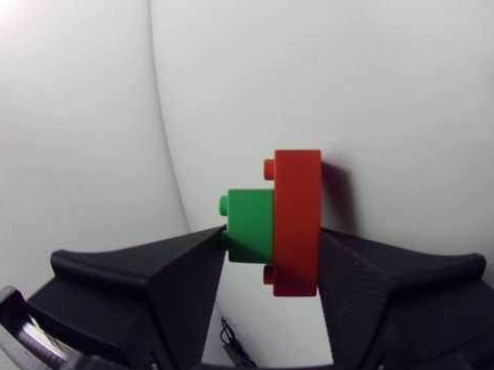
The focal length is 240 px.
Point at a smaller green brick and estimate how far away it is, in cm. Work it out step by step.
Location: (247, 204)
Endpoints: (246, 189), (246, 262)
Size in the image = 262 - 189 = 73 px
Physical size ≈ 2.9 cm
Depth = focal length · physical size / size in the image = 240 · 2.9 / 73 = 9.5 cm
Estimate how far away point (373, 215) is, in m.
0.10
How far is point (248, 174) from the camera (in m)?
0.20
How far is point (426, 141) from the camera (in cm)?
6.8
